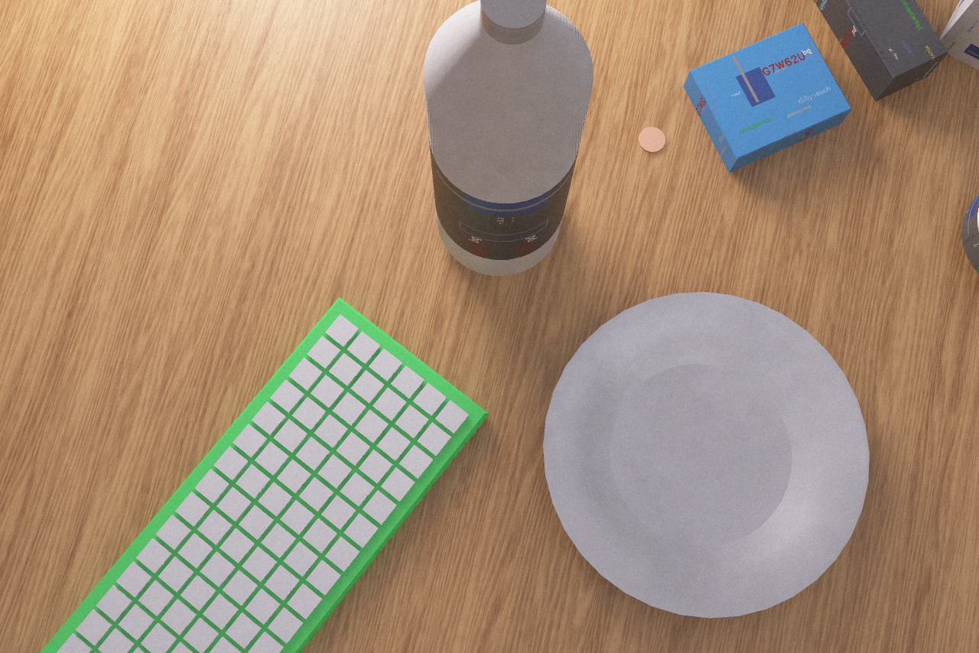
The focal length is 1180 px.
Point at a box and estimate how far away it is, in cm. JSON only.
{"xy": [766, 97], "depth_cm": 82.8}
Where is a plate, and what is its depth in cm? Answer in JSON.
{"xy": [706, 455], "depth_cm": 79.5}
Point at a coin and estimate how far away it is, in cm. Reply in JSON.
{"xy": [652, 140], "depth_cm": 84.8}
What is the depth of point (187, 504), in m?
0.77
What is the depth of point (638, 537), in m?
0.78
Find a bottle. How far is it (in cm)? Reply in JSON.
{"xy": [505, 129], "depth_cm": 58.7}
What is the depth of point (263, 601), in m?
0.76
